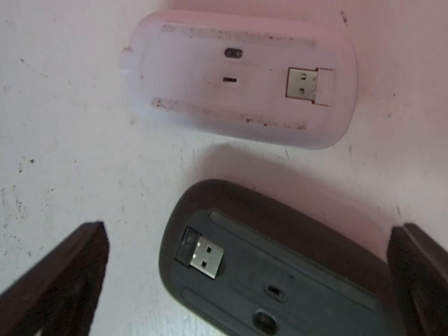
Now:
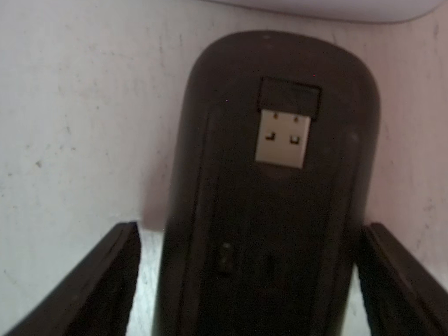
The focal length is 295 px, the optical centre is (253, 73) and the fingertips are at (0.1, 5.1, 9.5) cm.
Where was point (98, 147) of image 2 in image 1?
[140, 221]
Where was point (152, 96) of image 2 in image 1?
[175, 188]
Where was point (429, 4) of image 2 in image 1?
[330, 141]
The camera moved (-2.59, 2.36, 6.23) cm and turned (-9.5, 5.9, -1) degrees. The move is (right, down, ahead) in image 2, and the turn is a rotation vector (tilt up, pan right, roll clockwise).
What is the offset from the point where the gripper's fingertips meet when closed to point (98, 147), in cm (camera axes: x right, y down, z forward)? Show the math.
Same point in image 1: (140, 221)
Lens distortion: small, but non-square pixels can throw off triangulation
Depth: about 10.3 cm
Right of the camera: about -5.4 cm
Down from the camera: about 2.4 cm
From the fingertips = (right, down, depth) - fingertips = (-5.4, 2.4, 10.3) - (0.1, 5.1, 9.5) = (-5.5, -2.7, 0.8) cm
Between the fingers? no
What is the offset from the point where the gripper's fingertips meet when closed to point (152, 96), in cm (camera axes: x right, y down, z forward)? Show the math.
Same point in image 1: (175, 188)
Lens distortion: small, but non-square pixels can throw off triangulation
Depth: about 9.9 cm
Right of the camera = (x - centre x) * depth / focal length = (152 - 253) * 9.9 / 295 = -3.4 cm
Down from the camera = (y - centre y) * depth / focal length = (96 - 73) * 9.9 / 295 = 0.8 cm
From the fingertips = (right, down, depth) - fingertips = (-3.4, 0.8, 9.9) - (0.1, 5.1, 9.5) = (-3.5, -4.3, 0.4) cm
Between the fingers? no
